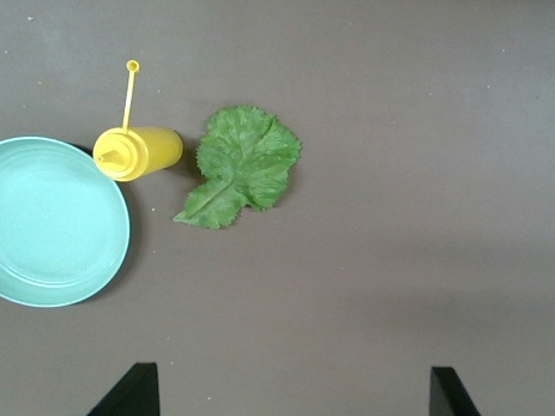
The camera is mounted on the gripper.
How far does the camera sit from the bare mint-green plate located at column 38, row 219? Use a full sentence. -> From where the picture was taken, the bare mint-green plate located at column 38, row 219 is about 53.8cm away.
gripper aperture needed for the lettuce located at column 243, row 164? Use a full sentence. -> To grasp the lettuce located at column 243, row 164, the gripper must open about 10.8cm.
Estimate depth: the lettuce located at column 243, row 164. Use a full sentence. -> Seen from the camera, the lettuce located at column 243, row 164 lies at a depth of 53.8cm.
